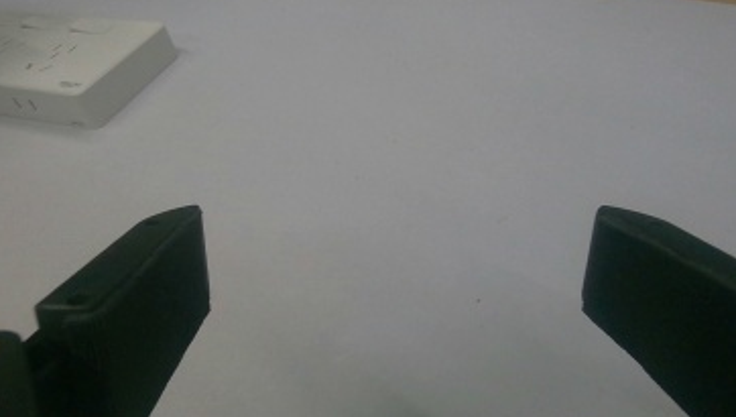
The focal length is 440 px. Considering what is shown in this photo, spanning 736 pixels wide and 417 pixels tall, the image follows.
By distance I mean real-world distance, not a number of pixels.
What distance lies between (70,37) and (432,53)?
0.243m

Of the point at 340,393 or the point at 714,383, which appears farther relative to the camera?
the point at 340,393

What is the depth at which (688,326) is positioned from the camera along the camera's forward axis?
74 millimetres

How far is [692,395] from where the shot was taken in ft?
0.246

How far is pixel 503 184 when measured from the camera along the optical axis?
0.207 metres

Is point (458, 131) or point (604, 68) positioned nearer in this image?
point (458, 131)

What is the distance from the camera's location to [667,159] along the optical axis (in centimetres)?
21.2

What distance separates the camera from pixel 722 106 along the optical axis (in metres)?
0.237

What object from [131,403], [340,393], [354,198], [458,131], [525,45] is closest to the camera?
[131,403]

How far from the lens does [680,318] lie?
0.076 m

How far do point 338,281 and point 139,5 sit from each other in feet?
1.135

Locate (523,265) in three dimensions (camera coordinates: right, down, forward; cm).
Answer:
(6.0, 2.2, 17.6)

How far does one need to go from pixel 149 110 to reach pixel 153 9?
0.164 metres

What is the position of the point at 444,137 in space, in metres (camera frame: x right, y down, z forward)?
(0.039, -0.037, 0.231)

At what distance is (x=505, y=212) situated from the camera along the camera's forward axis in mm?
195

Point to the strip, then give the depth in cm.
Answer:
(37, 66), 26.0 cm

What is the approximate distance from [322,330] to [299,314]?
0.037 feet

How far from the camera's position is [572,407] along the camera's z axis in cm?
14.1
